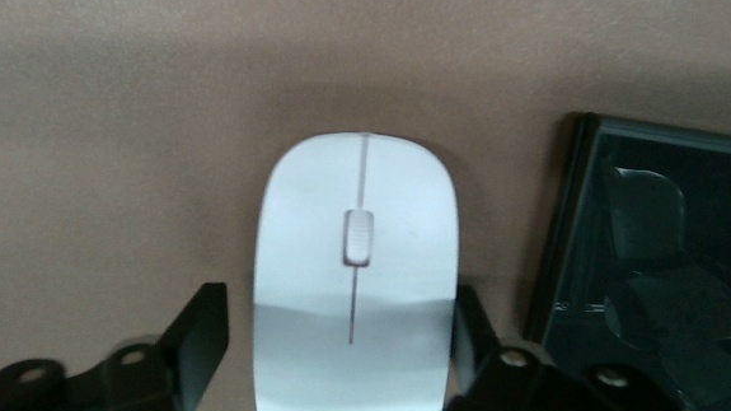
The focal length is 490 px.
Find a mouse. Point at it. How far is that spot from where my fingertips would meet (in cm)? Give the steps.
Where the fingertips would meet: pixel (338, 326), depth: about 16.4 cm
Mouse: pixel (357, 252), depth: about 12.9 cm
Forward = object depth - fingertip depth = 12.9 - 16.4 = -3.5 cm
Right of the fingertips: about 0.7 cm
Down from the fingertips: about -3.3 cm
Straight-line distance = sqrt(forward^2 + right^2 + down^2) = sqrt((-3.5)^2 + 0.7^2 + (-3.3)^2) = 4.9 cm
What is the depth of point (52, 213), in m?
0.16
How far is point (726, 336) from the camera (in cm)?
14.3
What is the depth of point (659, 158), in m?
0.13
